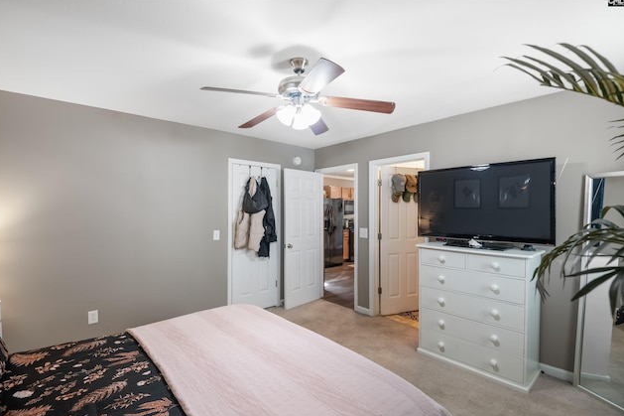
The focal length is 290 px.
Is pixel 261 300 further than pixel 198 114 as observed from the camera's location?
Yes

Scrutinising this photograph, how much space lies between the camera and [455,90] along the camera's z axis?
234cm

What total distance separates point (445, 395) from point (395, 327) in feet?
3.97

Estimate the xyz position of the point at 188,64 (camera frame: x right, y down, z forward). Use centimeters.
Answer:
(-82, -96, 191)

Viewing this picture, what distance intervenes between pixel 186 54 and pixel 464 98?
2236 mm

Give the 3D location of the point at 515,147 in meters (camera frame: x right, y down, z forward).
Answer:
(1.83, -0.54, 2.58)

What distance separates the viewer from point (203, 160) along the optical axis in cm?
340

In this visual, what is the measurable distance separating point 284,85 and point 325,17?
462mm

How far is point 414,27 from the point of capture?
5.04 ft

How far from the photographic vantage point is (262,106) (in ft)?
8.74

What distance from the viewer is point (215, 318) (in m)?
2.00

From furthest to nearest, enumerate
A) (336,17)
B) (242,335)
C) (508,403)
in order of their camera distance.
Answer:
(508,403) → (242,335) → (336,17)

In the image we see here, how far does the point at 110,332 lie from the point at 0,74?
2298mm

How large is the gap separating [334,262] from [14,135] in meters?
5.65

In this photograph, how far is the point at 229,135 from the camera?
359 centimetres

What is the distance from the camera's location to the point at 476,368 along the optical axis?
7.91 ft

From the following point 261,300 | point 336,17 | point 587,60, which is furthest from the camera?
point 261,300

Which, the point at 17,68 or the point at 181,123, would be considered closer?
the point at 17,68

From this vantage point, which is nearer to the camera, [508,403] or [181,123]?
[508,403]

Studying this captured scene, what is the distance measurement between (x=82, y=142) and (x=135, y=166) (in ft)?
1.51

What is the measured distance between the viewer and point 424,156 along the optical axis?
319cm

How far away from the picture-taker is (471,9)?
1.40m

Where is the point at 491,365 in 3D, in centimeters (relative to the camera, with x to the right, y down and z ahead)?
(146, 128, 233)
